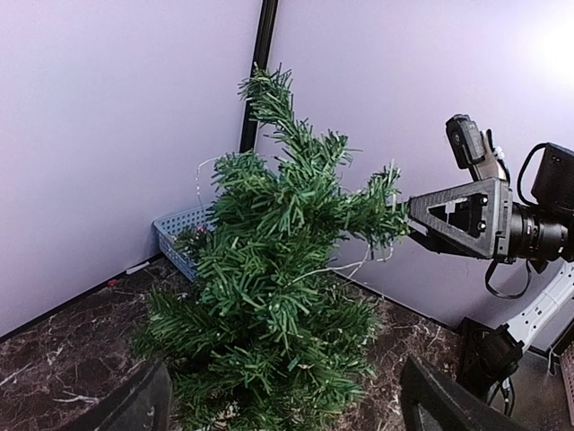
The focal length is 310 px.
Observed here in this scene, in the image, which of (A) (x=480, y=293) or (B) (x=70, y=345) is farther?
(A) (x=480, y=293)

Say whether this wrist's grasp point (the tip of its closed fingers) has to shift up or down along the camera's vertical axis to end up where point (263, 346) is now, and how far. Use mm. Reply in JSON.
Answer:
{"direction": "down", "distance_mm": 31}

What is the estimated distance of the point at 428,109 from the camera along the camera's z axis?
1.916 feet

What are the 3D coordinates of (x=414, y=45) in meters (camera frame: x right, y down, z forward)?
(0.292, -0.369, 0.549)

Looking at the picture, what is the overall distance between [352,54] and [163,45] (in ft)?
1.368

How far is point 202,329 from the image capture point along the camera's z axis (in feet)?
0.704

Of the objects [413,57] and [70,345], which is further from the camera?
[413,57]

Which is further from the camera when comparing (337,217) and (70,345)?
(70,345)

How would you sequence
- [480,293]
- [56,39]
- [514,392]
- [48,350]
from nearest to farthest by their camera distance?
[56,39] < [48,350] < [514,392] < [480,293]

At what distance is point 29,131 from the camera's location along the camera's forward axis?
0.362 m

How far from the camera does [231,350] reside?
197mm

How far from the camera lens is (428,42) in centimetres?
53.0

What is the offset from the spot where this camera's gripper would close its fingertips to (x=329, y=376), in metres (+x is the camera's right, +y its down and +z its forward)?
(0.032, 0.056, 0.099)

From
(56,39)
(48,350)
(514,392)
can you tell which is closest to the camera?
(56,39)

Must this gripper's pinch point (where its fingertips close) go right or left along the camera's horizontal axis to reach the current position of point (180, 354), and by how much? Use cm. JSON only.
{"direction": "left", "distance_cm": 7.9}

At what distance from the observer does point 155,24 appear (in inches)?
18.68

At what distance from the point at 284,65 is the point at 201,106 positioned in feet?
0.805

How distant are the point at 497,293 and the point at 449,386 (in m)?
0.737

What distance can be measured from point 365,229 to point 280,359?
0.343 ft

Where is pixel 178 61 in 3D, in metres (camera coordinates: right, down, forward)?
(-0.211, -0.322, 0.560)

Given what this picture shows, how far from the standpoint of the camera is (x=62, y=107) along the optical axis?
15.67 inches

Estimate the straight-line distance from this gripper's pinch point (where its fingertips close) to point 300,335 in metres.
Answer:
0.089

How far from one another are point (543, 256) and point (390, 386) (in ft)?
1.213

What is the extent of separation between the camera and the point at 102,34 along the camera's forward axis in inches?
15.71

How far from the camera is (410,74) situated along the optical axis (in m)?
0.579

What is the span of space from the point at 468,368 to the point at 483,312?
19.8cm

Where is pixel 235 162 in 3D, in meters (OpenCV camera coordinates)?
(-0.030, -0.037, 0.203)
